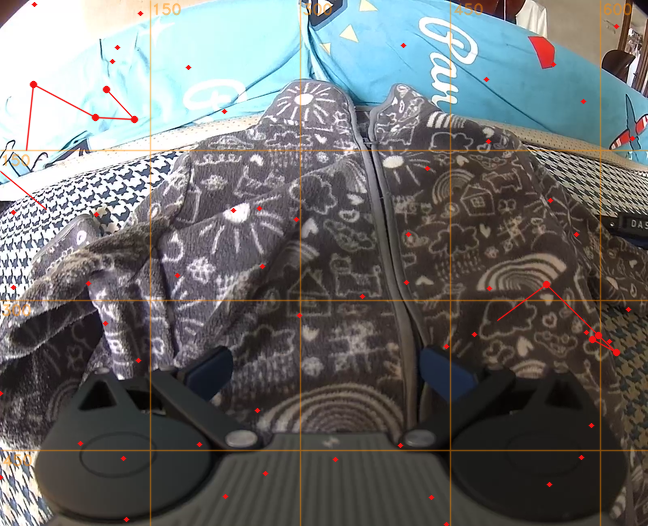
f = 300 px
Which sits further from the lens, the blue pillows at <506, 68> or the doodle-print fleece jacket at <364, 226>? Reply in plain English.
The more distant is the blue pillows.

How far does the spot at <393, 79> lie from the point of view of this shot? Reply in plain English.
The depth is 11.7 in.

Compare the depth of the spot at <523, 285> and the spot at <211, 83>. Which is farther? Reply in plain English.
It's the spot at <211, 83>.

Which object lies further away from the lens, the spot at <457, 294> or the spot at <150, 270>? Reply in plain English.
That's the spot at <457, 294>.

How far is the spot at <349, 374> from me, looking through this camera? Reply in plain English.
5.7 in.

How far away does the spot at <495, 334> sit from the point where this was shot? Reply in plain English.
6.1 in or so.

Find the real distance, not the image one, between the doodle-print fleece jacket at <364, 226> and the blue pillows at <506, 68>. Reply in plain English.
The distance is about 13.3 in.

